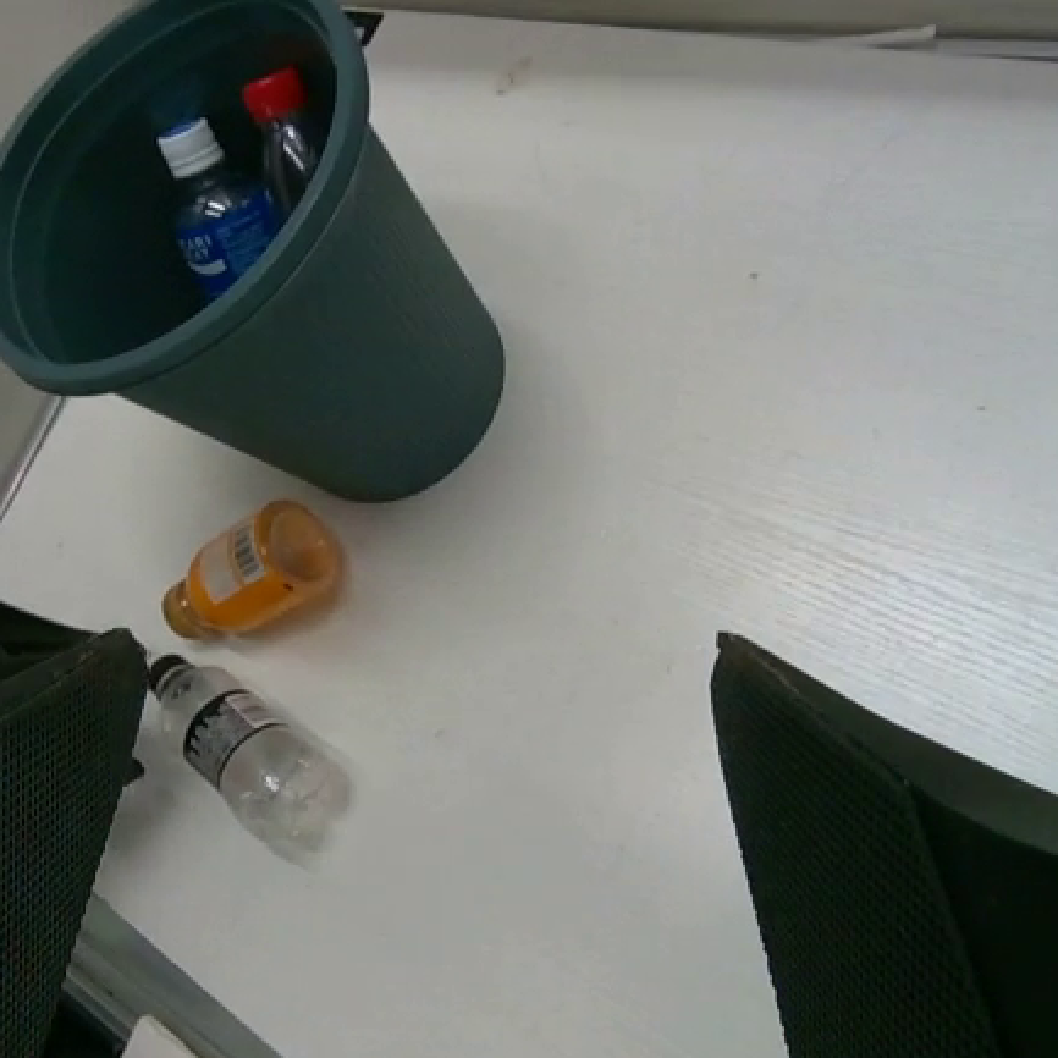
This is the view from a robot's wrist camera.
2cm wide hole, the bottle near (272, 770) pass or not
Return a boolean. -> False
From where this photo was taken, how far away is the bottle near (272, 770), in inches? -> ~21.3in.
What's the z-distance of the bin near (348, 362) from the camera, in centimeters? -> ~47.6cm.
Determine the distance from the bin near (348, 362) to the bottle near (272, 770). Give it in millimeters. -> ~233mm.
